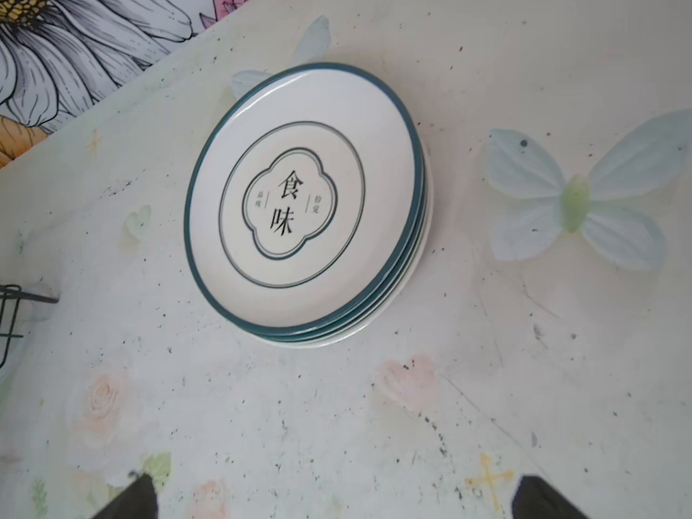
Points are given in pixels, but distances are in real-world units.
The spot at pixel (309, 155) lies at a distance from the spot at pixel (359, 375) of about 151 mm.
Looking at the spot at pixel (359, 375) and the spot at pixel (296, 112), the camera sits closer to the spot at pixel (359, 375).
Judging by eye, the spot at pixel (130, 51) is 406 mm from the camera.
Judging by eye, the spot at pixel (419, 335) is 232 mm from the camera.
The 3D distance between the spot at pixel (296, 112) and the spot at pixel (211, 313) comes to 163 mm.
The Euclidean distance from the spot at pixel (122, 114) to the spot at pixel (130, 51) measures 61 mm.
Looking through the camera, the spot at pixel (309, 155) is about 272 mm away.
Of the spot at pixel (122, 114) and the spot at pixel (211, 313), the one in front from the camera's view is the spot at pixel (211, 313).
